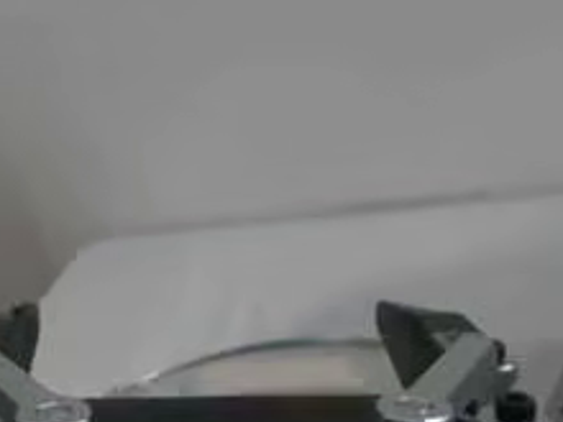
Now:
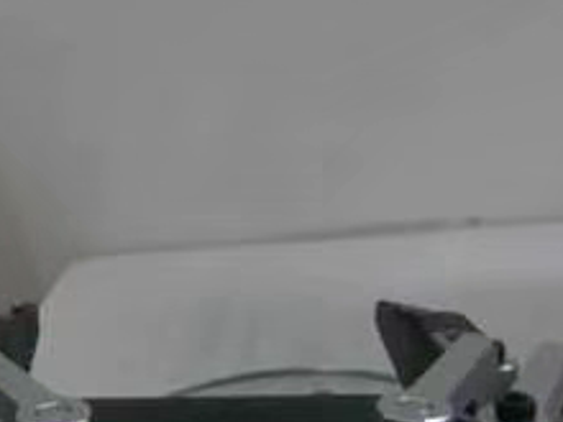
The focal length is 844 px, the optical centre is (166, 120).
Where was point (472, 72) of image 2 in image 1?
[478, 46]
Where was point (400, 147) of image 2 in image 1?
[408, 123]
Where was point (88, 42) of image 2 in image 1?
[95, 26]
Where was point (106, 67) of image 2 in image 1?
[113, 51]
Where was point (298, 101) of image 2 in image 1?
[304, 79]
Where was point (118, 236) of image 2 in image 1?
[130, 219]
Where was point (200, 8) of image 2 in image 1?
out of view
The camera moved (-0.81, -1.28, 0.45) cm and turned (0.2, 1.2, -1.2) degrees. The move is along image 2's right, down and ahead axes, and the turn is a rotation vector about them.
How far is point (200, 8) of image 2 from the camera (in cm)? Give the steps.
Match in image 1: out of view, so can't triangulate
Estimated depth ≈ 70.3 cm
